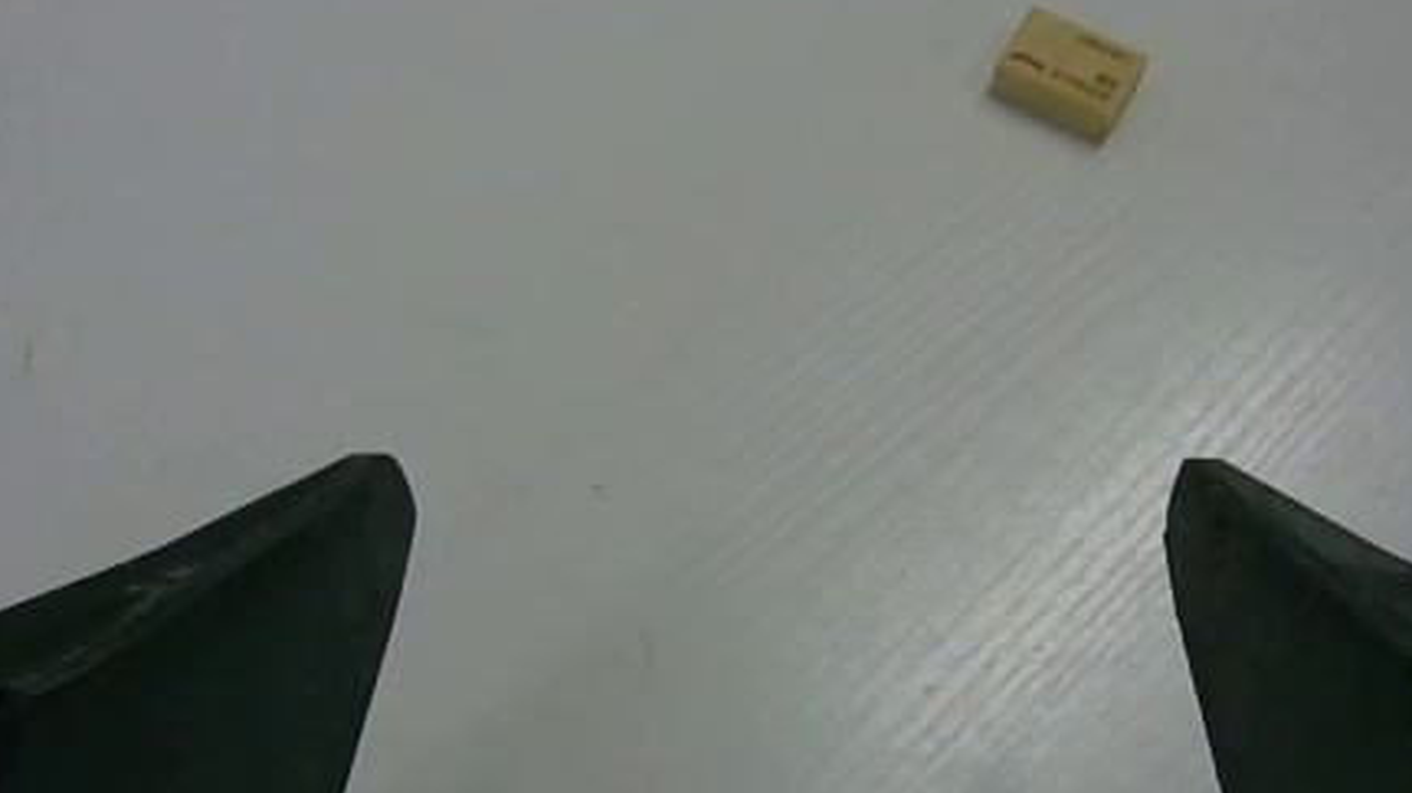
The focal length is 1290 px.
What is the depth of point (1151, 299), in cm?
29.7
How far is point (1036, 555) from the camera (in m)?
0.27
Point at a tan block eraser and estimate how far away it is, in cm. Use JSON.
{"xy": [1072, 70], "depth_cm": 31.0}
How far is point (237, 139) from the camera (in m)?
0.31
